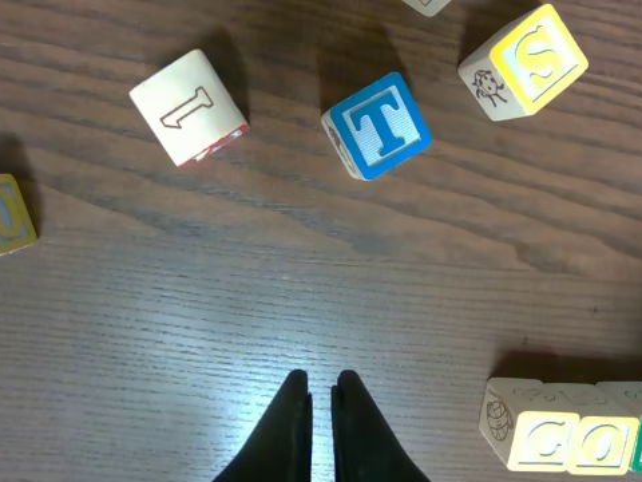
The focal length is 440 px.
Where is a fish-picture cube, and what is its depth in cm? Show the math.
Position in the image: (519, 71)
Endpoints: (499, 31), (549, 102)
Size in pixels = √((549 - 499)² + (102 - 31)²) = 87 px
True size ≈ 3.3 cm
Depth = focal length · true size / size in pixels = 440 · 3.3 / 87 = 16.7 cm
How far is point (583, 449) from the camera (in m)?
0.20
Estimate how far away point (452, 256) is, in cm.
20.4
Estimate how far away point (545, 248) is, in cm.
20.8
